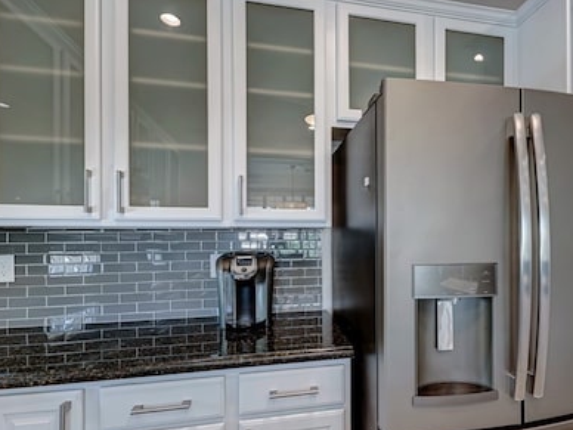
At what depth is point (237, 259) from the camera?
1.81m

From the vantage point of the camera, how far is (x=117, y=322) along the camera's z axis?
2021mm

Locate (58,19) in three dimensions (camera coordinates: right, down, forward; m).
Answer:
(-0.85, -0.73, 1.82)

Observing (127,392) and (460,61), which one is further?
(460,61)

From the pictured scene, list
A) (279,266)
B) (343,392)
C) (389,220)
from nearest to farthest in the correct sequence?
1. (389,220)
2. (343,392)
3. (279,266)

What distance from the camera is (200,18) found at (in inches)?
74.6

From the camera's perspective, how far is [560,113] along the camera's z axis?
50.6 inches

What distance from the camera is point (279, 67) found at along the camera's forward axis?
1.93 m

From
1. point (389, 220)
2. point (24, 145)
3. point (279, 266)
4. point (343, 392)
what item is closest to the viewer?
point (389, 220)

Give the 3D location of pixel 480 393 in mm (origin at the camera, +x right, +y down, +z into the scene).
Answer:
(600, 551, 1219)

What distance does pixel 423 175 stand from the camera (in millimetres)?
1257

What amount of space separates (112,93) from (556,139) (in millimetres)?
1629

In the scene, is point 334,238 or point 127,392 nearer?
point 127,392

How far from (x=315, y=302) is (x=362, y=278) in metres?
0.72

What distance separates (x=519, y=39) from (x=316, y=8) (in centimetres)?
100

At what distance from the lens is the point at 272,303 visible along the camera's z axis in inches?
81.0

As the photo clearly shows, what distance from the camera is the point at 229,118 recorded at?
1875 mm

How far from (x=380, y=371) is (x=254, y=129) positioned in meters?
1.14

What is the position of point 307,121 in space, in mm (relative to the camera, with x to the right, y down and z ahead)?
(106, -409, 1929)

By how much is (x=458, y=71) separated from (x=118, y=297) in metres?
1.90

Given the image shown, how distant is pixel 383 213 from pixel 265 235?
987 mm

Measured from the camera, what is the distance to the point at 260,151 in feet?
6.25

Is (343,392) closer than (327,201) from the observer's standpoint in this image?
Yes
